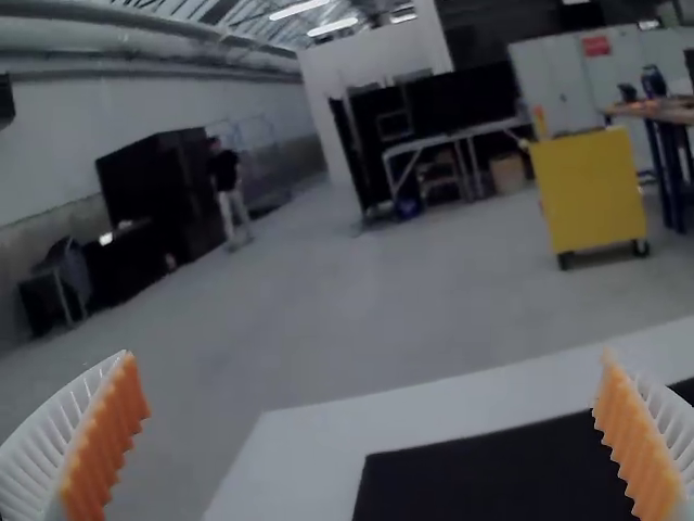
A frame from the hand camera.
| est. distance the point at <407, 389> to the point at <361, 304> (m) | 3.45 |
| which nearer the point at <262, 34> or the point at <484, 208> | point at <484, 208> |
| the point at <361, 304> depth (from camera) (m) | 4.53 |
| the point at <330, 441> camera distance (m) | 0.97 |
| the point at <262, 34> to the point at <568, 341> straight line (m) | 8.09 |
